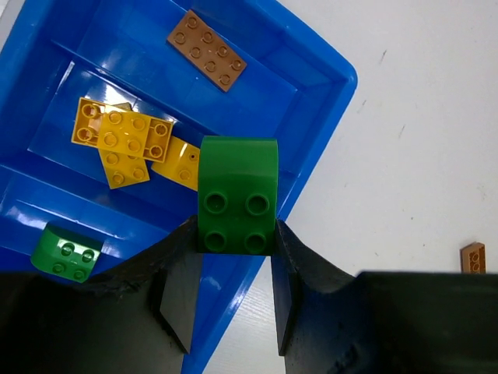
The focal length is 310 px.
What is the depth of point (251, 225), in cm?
12.6
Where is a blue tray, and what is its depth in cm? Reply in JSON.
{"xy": [104, 51], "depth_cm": 23.8}
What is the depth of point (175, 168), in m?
0.238
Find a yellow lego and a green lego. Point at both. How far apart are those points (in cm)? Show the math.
Yellow lego: pixel (180, 167), depth ~ 23.9 cm
Green lego: pixel (237, 167), depth ~ 12.1 cm
Offset across the image ~ 5.0 cm
Depth offset = 23.9 - 12.1 = 11.8 cm
Straight-line distance = sqrt(offset across the image**2 + depth offset**2) = sqrt(5.0**2 + 11.8**2) = 12.8 cm
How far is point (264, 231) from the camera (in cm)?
12.6
